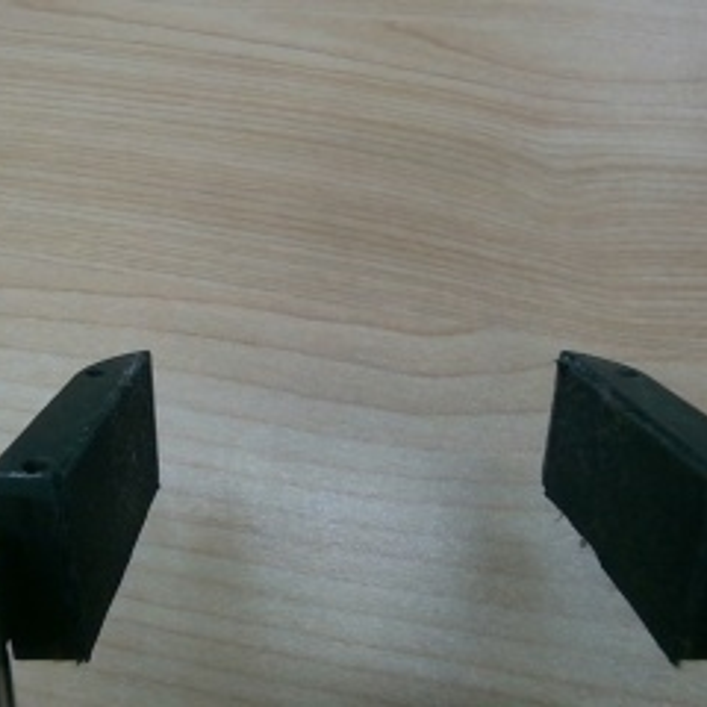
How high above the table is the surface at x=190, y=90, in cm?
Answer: 0.0 cm
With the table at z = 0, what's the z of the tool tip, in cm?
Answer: 2.2 cm
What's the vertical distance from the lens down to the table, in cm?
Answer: 12.7 cm
